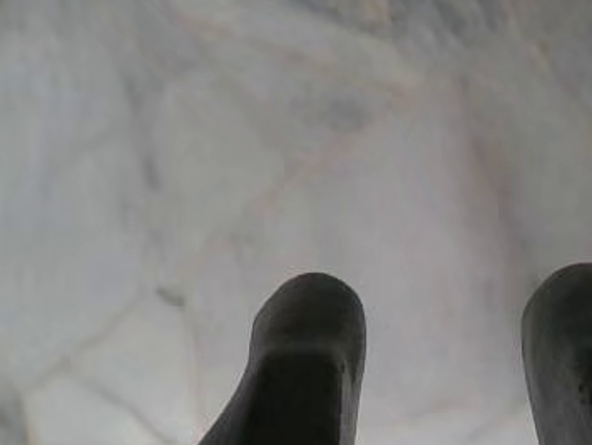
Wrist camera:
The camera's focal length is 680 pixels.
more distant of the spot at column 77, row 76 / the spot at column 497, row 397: spot at column 77, row 76
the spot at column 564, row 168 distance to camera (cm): 58.7
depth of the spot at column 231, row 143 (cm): 68.0
